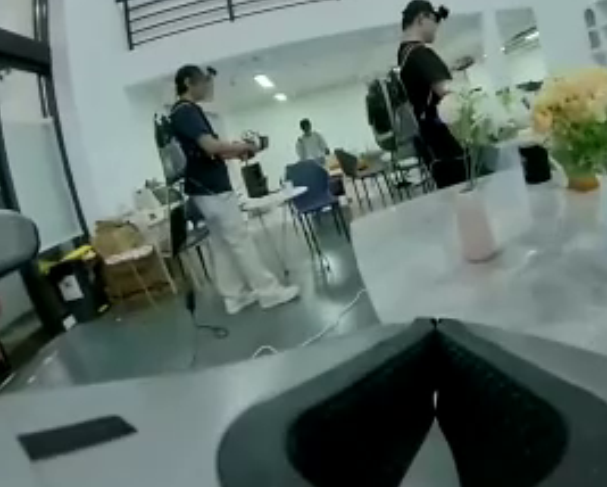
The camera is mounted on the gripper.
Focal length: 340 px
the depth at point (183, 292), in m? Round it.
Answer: 3.54 meters.
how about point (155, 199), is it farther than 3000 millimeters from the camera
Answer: Yes.
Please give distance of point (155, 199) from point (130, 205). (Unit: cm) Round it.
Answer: 50 centimeters.
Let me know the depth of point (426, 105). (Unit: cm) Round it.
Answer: 163 centimeters.
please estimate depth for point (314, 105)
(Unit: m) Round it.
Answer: 5.28 meters.
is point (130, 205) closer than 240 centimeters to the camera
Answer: No.
